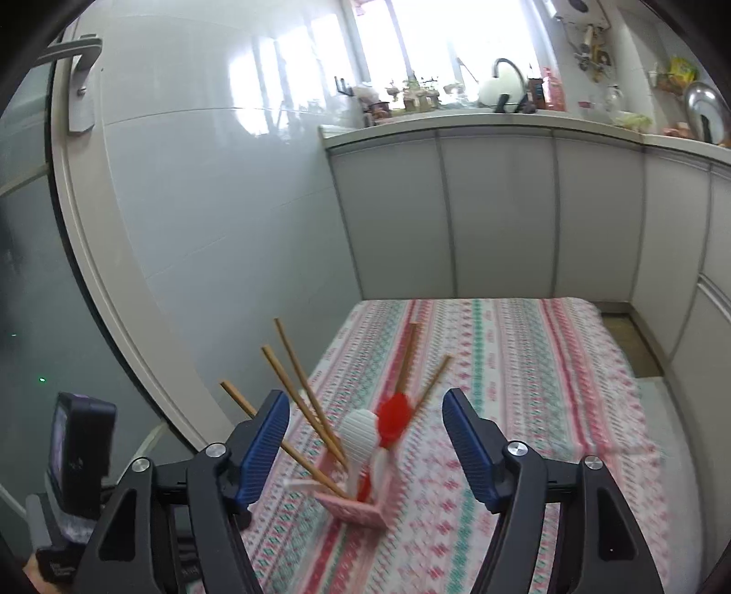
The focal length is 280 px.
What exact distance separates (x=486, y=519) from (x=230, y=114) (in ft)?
2.891

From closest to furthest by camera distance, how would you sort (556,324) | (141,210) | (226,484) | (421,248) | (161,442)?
(226,484)
(161,442)
(141,210)
(556,324)
(421,248)

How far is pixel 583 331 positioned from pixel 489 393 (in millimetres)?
266

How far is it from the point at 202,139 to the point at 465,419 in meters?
0.653

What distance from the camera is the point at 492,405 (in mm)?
383

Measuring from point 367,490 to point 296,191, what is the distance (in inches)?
30.75

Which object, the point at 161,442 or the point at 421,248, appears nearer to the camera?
the point at 161,442

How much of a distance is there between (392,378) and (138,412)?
40.6cm

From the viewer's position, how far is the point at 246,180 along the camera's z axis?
0.565 m

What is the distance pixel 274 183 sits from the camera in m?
0.664

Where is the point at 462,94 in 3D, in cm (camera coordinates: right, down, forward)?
(49.7, -118.7, 105.2)

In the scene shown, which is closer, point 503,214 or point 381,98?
point 503,214

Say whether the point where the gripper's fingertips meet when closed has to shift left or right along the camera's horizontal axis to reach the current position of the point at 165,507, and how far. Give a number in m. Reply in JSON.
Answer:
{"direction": "left", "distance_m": 0.066}

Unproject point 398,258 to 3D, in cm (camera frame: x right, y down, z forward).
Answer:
(12.1, -24.5, 107.2)

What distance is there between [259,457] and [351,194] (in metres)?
1.040

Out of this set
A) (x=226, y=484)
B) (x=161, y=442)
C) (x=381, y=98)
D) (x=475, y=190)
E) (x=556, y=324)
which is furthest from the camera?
(x=381, y=98)

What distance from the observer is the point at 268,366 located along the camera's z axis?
67.7 centimetres

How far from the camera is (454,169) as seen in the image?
811 mm

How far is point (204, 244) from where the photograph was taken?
0.480m

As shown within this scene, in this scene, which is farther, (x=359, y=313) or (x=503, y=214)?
(x=503, y=214)

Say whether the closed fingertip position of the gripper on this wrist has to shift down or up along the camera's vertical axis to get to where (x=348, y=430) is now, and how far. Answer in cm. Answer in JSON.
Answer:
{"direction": "down", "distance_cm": 6.9}

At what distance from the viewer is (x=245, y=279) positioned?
23.50 inches

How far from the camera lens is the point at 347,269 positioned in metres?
1.094

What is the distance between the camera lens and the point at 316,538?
260 mm

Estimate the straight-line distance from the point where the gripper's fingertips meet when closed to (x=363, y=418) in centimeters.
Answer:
13.9

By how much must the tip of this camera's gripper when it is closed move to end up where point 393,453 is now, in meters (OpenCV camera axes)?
(0.024, 0.088, 0.116)

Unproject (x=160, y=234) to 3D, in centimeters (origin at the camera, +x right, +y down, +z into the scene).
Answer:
(-36.4, -15.3, 37.9)
